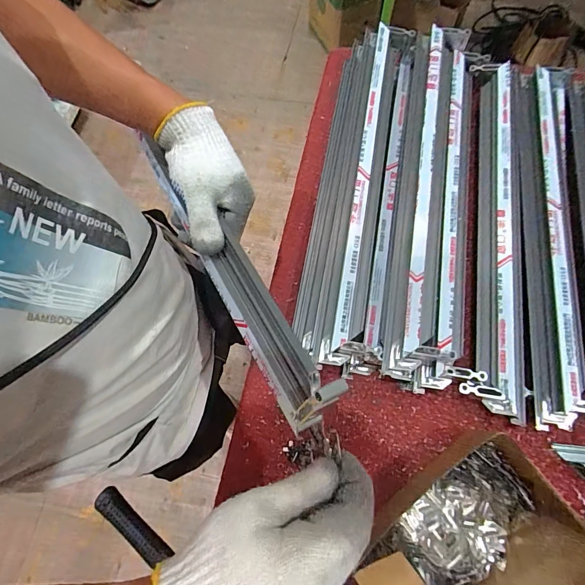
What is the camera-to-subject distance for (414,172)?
0.484 m

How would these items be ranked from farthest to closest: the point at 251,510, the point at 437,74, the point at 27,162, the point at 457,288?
the point at 437,74
the point at 457,288
the point at 251,510
the point at 27,162

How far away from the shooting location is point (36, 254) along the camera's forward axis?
0.210 m

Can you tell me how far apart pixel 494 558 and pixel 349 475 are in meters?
0.250

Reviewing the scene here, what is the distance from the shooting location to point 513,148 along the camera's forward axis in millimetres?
497

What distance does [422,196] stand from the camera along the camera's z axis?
463mm

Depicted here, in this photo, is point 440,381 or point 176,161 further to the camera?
point 440,381

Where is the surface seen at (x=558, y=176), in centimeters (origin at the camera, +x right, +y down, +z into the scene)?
(35.5, -15.5, 48.3)

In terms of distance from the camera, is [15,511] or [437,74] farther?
[15,511]

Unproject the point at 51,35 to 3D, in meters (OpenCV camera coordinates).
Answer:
(-0.195, -0.208, 0.293)

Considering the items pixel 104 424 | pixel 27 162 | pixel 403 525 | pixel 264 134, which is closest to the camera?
pixel 27 162

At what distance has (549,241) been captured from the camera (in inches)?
17.63

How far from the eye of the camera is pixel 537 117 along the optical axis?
0.507 metres

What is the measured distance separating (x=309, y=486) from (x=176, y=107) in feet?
1.114

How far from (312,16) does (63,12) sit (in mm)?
2629

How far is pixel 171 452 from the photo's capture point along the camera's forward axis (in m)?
0.419

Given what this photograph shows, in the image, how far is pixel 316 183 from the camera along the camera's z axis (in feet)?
1.844

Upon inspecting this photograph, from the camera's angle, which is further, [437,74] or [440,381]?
[437,74]

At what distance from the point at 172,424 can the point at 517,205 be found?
0.509 meters

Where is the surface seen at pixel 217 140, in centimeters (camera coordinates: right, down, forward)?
(-7.2, -14.7, 34.9)

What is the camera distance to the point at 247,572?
0.225m

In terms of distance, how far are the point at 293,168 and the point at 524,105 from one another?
1242 millimetres

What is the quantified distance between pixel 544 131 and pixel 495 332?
0.299m
